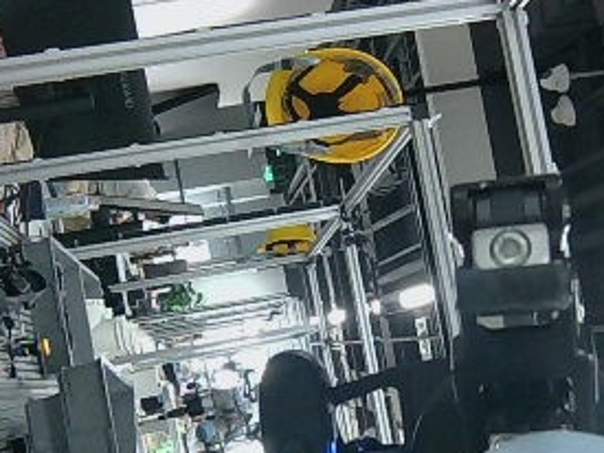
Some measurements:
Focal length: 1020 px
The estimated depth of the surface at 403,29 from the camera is 135 centimetres.
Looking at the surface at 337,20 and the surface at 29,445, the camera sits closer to the surface at 337,20.
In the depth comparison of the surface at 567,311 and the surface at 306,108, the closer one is the surface at 567,311.
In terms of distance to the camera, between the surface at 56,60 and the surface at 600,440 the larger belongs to the surface at 56,60.
